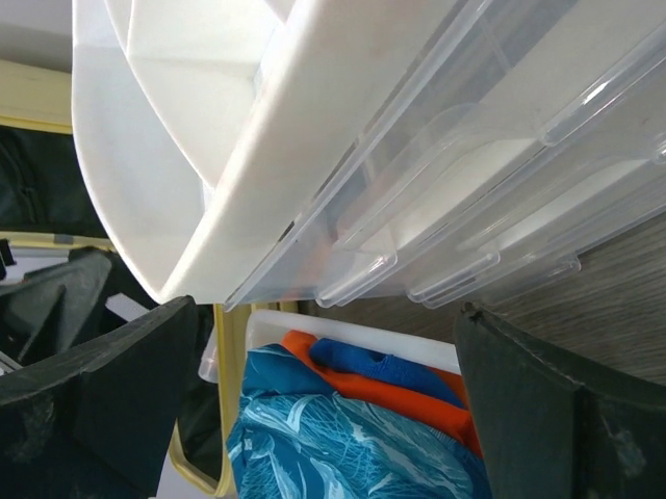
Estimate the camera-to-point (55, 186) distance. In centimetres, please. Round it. 67 centimeters.
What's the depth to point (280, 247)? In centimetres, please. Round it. 17 centimeters.
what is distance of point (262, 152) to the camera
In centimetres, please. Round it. 12 centimeters.
